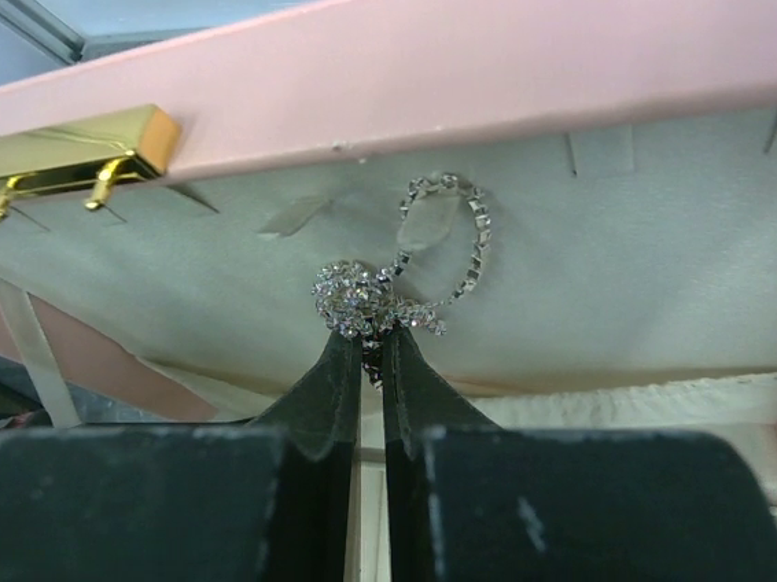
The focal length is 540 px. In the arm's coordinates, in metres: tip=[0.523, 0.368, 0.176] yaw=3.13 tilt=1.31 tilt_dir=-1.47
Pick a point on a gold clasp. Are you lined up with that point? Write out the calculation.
Gold clasp: pixel (73, 153)
Where the gripper would land if it went straight down: (376, 328)
Error right in the picture ~ -0.017 m
Error up in the picture ~ 0.008 m
Picture right, in the arm's axes = (cos(yaw), sin(yaw)) = (cos(3.13), sin(3.13)) = (-1.000, 0.012)
Picture up, in the arm's axes = (-sin(yaw), cos(yaw)) = (-0.012, -1.000)
Move = error right * picture right + error up * picture up = -0.017 * (-1.000, 0.012) + 0.008 * (-0.012, -1.000) = (0.017, -0.008) m
New position = tip + move = (0.523, 0.368) + (0.017, -0.008) = (0.540, 0.360) m
Distance to move = sqrt(0.017**2 + (-0.008)**2) = 0.019 m
Lined up (within 0.02 m)? 0.019 < 0.02, so yes
